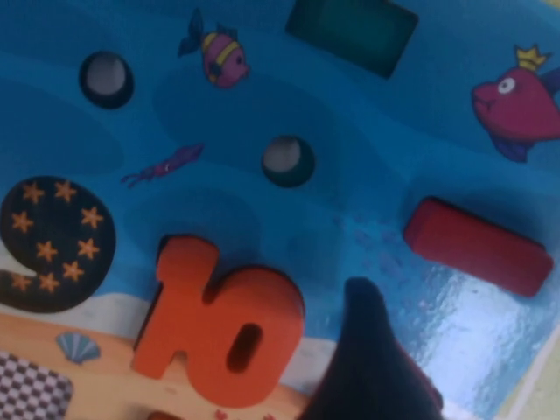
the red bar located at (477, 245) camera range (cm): 13.0
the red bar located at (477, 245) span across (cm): 1.4
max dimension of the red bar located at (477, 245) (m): 0.035
